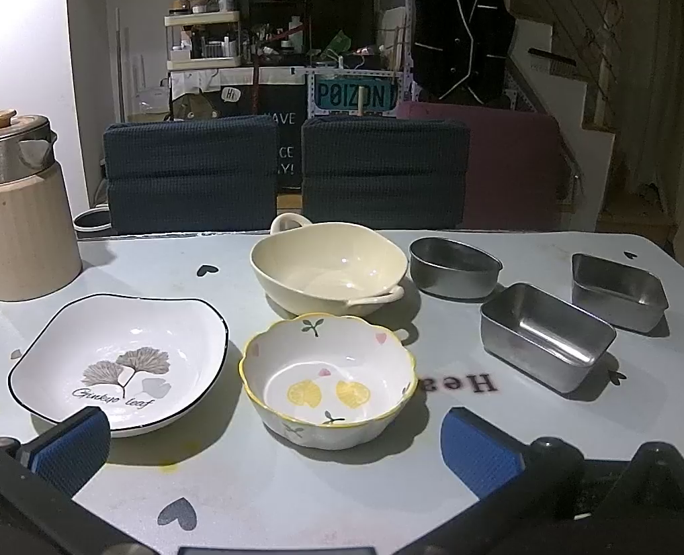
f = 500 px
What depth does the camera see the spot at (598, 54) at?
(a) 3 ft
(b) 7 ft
b
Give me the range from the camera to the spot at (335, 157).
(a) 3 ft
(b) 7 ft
a
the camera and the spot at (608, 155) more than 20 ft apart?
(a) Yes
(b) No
b
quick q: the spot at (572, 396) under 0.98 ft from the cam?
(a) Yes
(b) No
b
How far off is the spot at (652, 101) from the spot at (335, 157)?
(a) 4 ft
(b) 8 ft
b
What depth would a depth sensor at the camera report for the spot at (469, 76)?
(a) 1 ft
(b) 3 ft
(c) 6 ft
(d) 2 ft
c
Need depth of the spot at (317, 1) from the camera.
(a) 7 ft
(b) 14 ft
a
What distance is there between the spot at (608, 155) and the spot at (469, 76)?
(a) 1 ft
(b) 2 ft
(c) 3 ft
c
